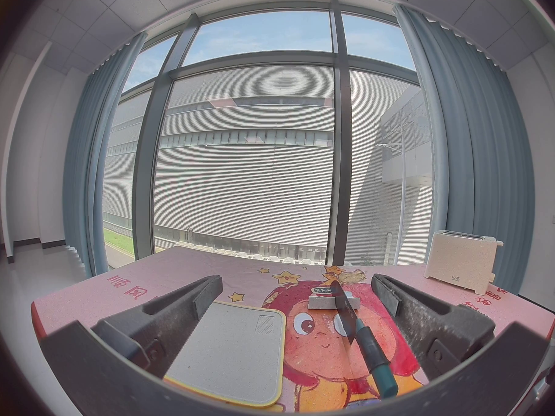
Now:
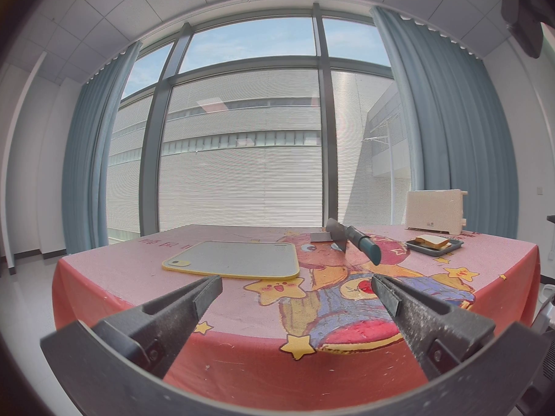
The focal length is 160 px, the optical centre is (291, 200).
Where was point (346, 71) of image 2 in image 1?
[364, 72]
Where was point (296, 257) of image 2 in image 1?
[282, 355]
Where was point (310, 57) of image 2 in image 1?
[327, 54]
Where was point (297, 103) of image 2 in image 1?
[308, 106]
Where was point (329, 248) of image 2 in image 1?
[331, 329]
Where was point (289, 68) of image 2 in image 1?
[302, 64]
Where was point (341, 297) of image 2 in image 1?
out of view
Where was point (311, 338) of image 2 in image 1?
out of view
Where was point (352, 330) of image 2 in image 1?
out of view
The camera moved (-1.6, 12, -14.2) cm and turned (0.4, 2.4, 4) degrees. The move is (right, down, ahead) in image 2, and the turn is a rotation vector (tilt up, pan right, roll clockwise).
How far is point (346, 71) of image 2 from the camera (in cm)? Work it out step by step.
In image 1: (364, 72)
Lens distortion: too large to triangulate
Depth by eye ≈ 103.4 cm
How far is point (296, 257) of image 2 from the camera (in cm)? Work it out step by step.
In image 1: (282, 355)
Lens distortion: too large to triangulate
Depth by eye ≈ 32.5 cm
